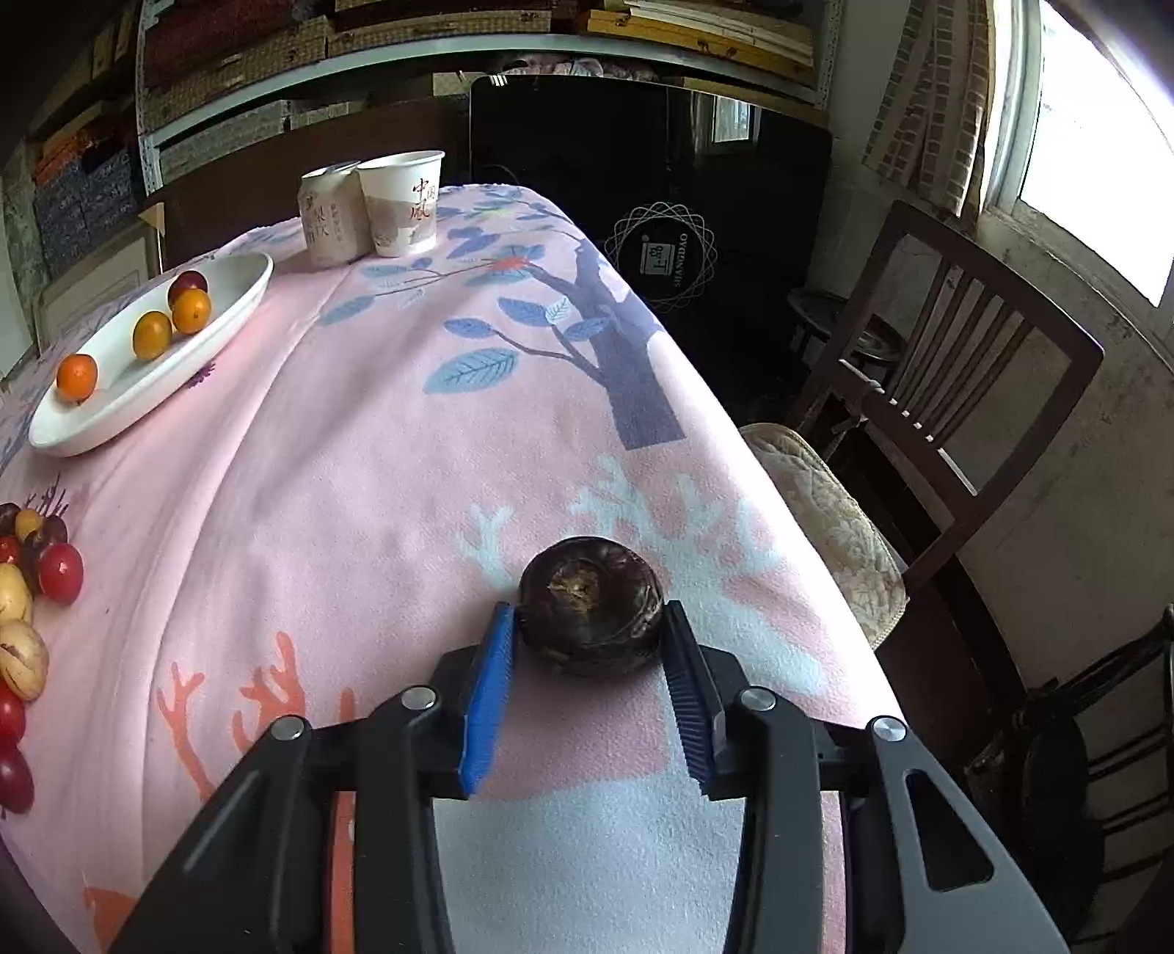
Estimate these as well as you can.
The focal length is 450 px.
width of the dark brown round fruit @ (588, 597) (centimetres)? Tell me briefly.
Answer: 3.8 cm wide.
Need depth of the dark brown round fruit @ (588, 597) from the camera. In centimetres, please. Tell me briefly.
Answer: Roughly 11.7 cm from the viewpoint.
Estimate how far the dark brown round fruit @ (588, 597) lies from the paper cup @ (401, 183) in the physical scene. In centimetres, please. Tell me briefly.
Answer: About 32.6 cm apart.
